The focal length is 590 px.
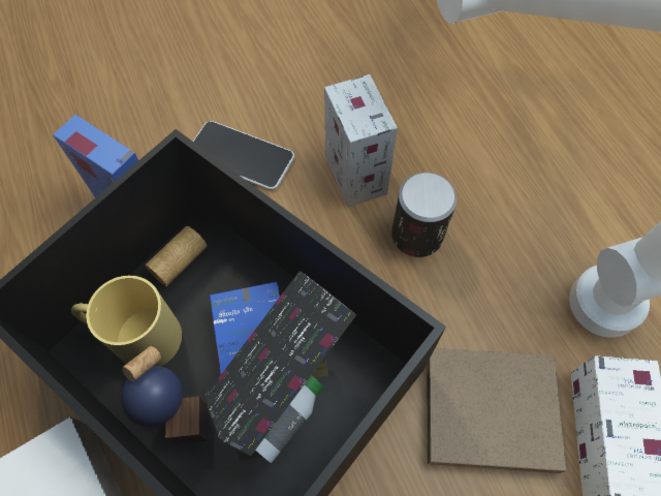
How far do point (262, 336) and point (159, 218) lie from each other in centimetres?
27.0

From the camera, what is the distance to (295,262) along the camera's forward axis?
2.513 ft

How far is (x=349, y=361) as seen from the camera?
2.516ft

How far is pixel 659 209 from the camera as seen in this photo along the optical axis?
870 millimetres

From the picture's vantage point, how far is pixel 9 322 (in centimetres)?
67.8

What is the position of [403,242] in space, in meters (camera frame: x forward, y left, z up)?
(0.811, -0.099, 0.008)

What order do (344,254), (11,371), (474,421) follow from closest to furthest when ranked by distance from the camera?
(344,254) → (474,421) → (11,371)

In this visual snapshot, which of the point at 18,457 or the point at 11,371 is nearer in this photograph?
the point at 18,457

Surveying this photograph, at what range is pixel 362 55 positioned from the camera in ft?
3.301

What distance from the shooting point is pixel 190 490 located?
0.693 metres

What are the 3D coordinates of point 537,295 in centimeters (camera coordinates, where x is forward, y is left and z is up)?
(81.0, -28.3, -6.4)

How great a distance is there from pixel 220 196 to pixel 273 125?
215mm

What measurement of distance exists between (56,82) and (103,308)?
469 mm

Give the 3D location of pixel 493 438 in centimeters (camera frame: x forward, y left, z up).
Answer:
(70.4, -19.3, -22.6)

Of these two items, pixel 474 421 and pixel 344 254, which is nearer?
pixel 344 254

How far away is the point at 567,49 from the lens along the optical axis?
3.317 ft

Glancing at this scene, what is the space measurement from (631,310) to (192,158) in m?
0.590

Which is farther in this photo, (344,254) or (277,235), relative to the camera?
(277,235)

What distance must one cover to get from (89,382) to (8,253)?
237 mm

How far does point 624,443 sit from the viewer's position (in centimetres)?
64.8

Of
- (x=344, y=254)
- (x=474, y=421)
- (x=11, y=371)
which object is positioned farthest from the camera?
(x=11, y=371)

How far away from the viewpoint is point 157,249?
0.840m

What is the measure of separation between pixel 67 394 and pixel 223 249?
12.28 inches
